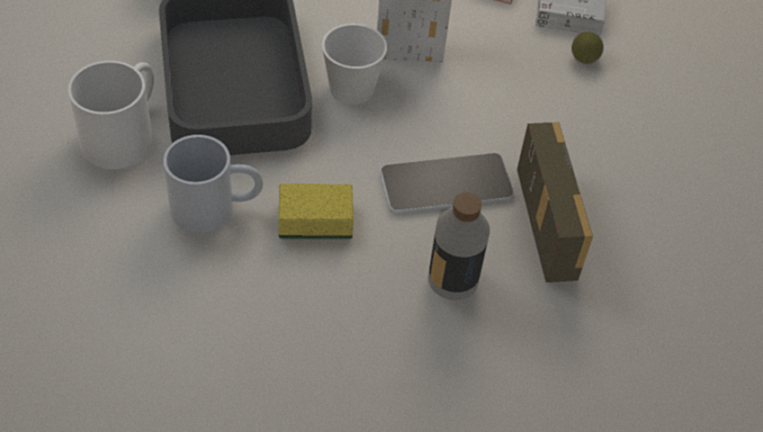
Depth to the bin at 236,73, please.
Options: 75 centimeters | 149 centimeters
Answer:
149 centimeters
Depth to the sponge at 316,211, please.
Options: 131 centimeters | 265 centimeters
Answer:
131 centimeters
Depth to the mug at 119,128, please.
Options: 133 centimeters | 215 centimeters | 563 centimeters | 348 centimeters
Answer:
133 centimeters
Depth to the phone at 444,182, please.
Options: 33 centimeters | 139 centimeters | 16 centimeters | 68 centimeters
Answer:
139 centimeters
Depth to pixel 216,417, please.
Options: 233 centimeters | 118 centimeters
Answer:
118 centimeters
